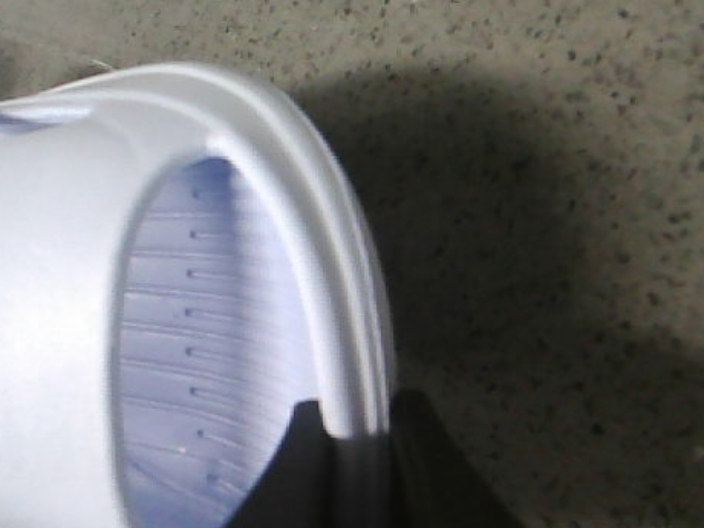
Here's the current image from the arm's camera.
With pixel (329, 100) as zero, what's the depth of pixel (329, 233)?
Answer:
-0.112 m
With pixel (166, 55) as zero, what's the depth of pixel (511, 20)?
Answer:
-0.124 m
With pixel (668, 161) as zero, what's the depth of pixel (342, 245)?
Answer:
-0.035 m
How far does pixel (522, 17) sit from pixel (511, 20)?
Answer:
0.003 m
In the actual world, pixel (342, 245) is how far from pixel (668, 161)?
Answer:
0.073 m
